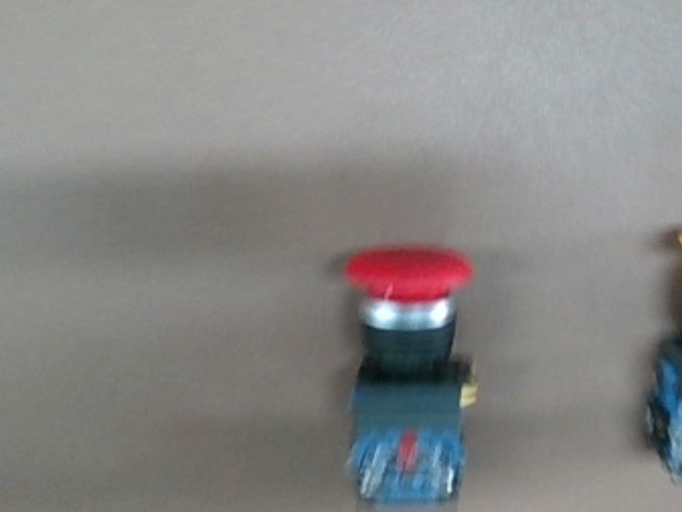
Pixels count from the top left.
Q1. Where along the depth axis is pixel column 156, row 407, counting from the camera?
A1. Maybe 10.5 inches.

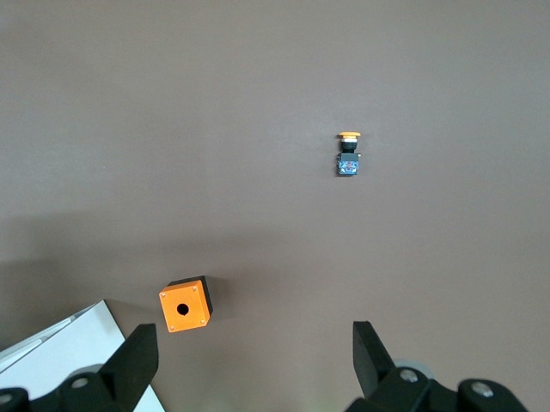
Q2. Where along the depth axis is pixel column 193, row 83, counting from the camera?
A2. Maybe 24.3 inches.

